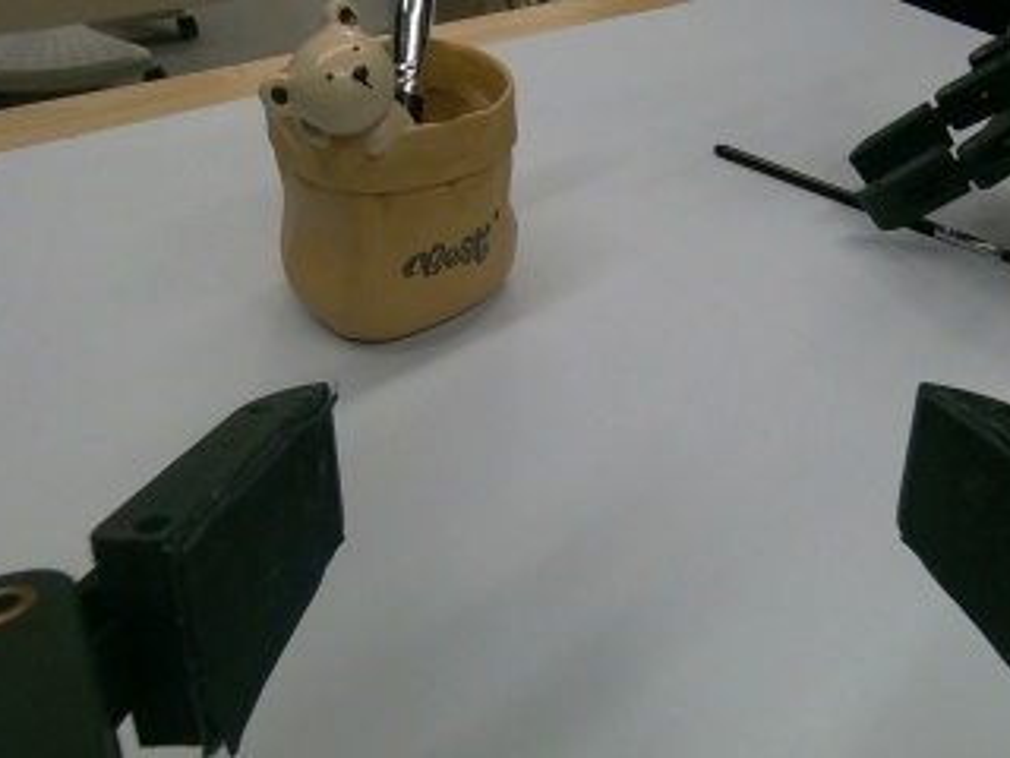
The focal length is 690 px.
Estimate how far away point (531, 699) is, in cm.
16.4
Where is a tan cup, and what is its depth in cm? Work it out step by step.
Position in the image: (399, 232)
Edges: (286, 202), (509, 179)
Size in pixels = √((509 - 286)² + (202 - 179)²) = 224 px
True size ≈ 7.2 cm
Depth = focal length × true size / size in pixels = 690 × 7.2 / 224 = 22.2 cm
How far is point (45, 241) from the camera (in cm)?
27.2
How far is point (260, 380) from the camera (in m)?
0.228
